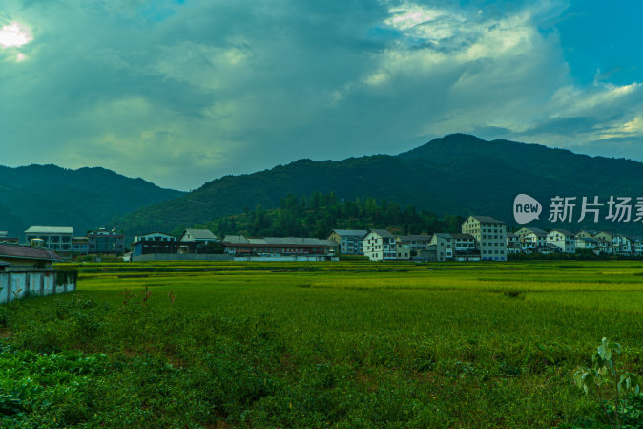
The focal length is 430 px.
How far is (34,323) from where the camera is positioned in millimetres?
12184

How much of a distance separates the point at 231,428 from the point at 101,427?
1.82 m

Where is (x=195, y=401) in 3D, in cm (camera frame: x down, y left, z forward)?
(297, 199, 700)

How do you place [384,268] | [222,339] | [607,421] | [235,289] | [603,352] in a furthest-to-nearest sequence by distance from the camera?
1. [384,268]
2. [235,289]
3. [222,339]
4. [607,421]
5. [603,352]

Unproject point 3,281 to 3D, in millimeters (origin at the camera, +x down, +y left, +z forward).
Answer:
(3132, 14829, 21059)

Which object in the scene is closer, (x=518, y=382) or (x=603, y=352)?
(x=603, y=352)

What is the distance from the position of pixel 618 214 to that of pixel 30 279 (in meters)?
48.5

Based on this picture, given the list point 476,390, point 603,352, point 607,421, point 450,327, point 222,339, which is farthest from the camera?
point 450,327

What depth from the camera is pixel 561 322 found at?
14.3m

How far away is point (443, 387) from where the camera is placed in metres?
8.14

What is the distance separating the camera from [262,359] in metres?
9.25

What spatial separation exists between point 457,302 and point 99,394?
16.4 m

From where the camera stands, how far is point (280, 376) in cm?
883

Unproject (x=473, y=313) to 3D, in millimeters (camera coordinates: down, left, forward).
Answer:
(3785, -5799, 16207)

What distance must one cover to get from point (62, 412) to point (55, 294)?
22.4 meters

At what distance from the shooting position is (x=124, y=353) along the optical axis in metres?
10.3

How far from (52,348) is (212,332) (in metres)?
3.72

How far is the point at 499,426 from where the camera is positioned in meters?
6.44

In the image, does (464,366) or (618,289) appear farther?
(618,289)

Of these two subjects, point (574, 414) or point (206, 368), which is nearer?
point (574, 414)

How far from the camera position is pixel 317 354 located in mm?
10335

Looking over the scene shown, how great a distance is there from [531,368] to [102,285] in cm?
3122

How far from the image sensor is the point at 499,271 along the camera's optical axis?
157 feet
